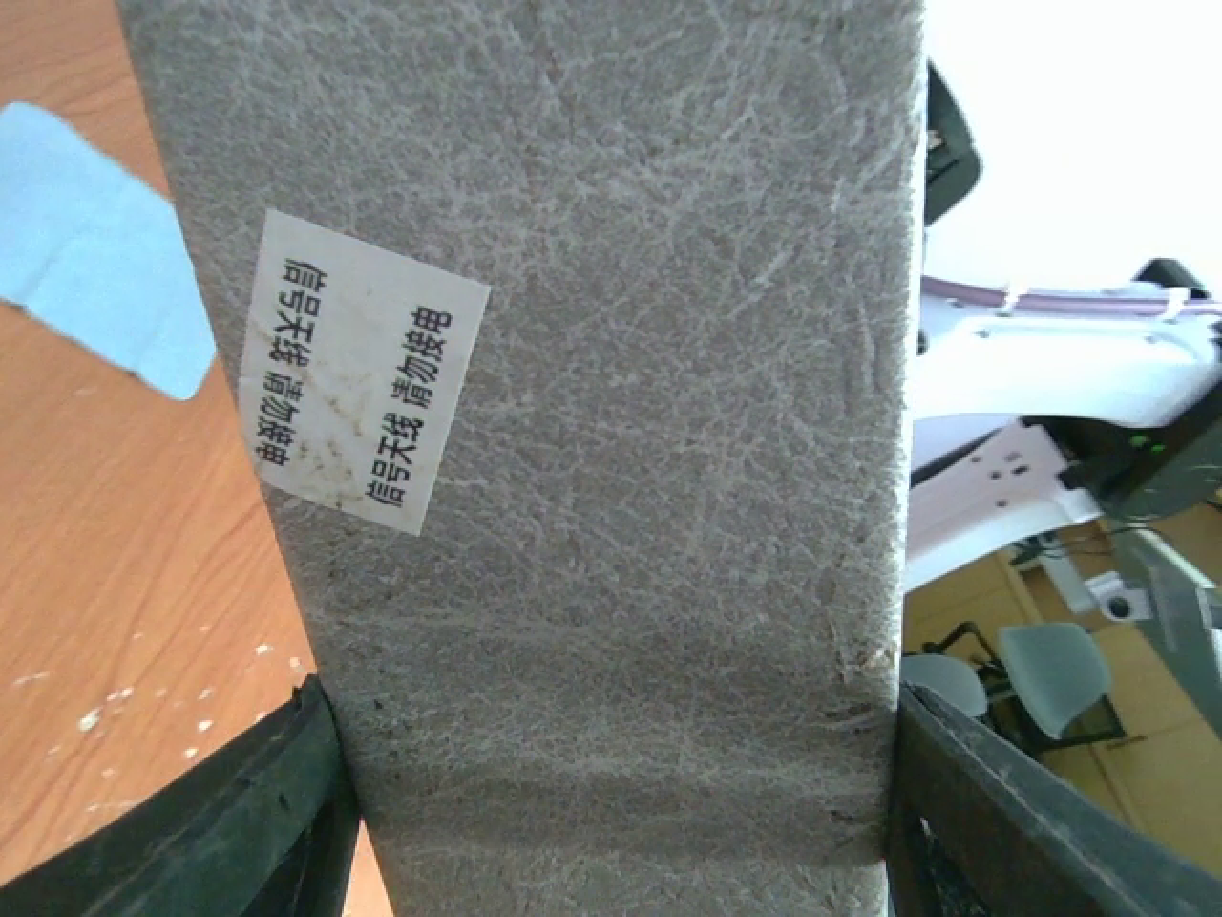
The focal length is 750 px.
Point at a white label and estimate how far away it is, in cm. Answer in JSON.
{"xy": [358, 329], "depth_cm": 6.8}
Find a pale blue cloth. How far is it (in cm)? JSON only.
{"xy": [96, 262], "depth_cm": 38.3}
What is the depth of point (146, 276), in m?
0.403
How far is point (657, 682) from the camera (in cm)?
8.0
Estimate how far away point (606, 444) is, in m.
0.071
